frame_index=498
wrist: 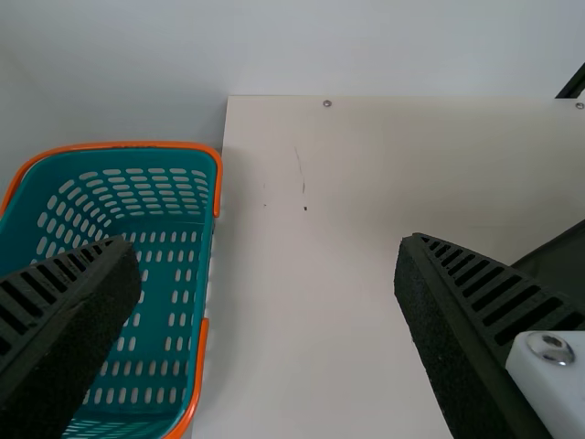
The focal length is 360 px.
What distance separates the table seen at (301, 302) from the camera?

447 millimetres

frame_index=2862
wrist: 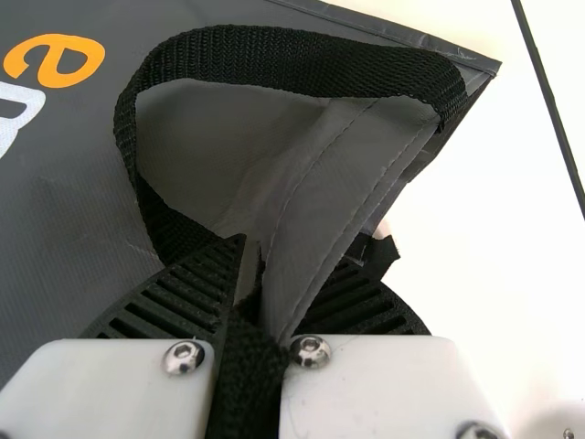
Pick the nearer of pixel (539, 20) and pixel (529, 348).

pixel (529, 348)

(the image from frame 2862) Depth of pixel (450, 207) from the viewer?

322 millimetres

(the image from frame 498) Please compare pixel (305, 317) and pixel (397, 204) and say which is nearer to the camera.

pixel (305, 317)

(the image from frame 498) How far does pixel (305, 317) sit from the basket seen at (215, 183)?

202 millimetres

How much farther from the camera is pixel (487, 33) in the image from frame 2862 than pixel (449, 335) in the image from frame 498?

352 millimetres

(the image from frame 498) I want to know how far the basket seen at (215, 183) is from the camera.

455 millimetres

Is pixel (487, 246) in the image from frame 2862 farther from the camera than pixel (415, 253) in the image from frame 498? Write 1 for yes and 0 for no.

1

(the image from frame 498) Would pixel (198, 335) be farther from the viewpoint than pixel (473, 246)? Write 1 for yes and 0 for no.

0

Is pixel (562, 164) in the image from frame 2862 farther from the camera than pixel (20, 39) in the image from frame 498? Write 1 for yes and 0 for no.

0

